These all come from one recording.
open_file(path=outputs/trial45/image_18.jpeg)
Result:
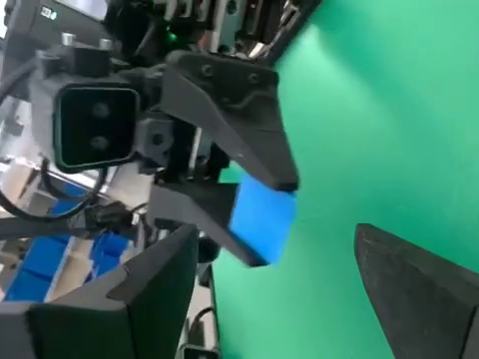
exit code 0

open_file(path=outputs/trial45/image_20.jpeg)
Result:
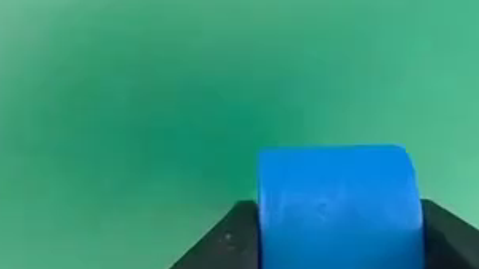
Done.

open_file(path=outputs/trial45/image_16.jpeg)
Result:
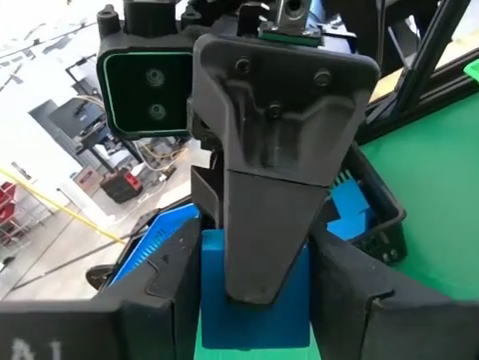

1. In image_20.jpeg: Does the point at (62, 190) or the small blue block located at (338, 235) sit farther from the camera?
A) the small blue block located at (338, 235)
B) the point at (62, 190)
B
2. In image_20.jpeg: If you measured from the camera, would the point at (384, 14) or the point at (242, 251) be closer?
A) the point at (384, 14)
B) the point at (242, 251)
B
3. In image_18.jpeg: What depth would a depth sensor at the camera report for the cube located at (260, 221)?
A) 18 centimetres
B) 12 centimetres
B
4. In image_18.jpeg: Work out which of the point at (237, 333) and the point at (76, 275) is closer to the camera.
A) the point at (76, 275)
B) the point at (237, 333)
B
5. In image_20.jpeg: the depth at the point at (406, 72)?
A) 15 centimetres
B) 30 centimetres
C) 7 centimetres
A
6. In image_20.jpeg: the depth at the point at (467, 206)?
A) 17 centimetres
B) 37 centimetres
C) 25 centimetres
A
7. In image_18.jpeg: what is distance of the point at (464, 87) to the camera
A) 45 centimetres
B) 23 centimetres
B
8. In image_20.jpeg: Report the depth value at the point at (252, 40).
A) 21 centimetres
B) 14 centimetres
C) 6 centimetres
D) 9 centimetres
B
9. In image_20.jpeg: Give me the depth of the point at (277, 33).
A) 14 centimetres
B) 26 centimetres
A
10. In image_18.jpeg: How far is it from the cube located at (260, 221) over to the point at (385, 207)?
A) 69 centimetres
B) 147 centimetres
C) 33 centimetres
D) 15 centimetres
D
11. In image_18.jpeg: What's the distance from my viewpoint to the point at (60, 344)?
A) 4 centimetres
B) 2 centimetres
A
